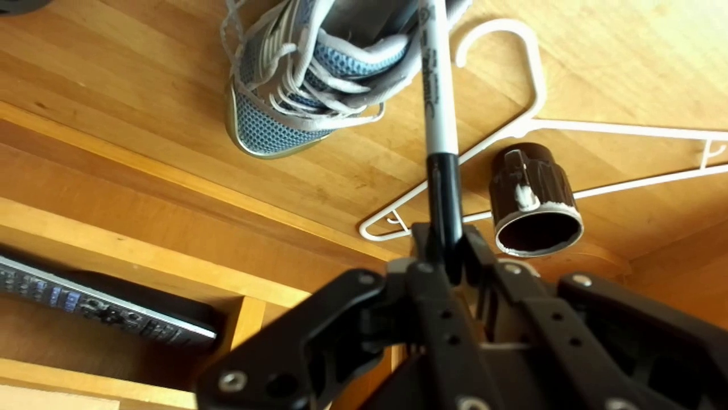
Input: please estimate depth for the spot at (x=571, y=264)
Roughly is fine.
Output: About 0.53 m
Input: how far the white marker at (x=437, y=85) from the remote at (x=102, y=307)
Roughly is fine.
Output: About 0.28 m
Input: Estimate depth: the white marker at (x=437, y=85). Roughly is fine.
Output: About 0.16 m
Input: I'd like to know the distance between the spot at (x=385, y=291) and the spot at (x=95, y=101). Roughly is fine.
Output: About 0.39 m
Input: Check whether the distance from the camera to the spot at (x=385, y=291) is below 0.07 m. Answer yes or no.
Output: No
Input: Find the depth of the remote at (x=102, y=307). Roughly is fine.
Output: About 0.30 m
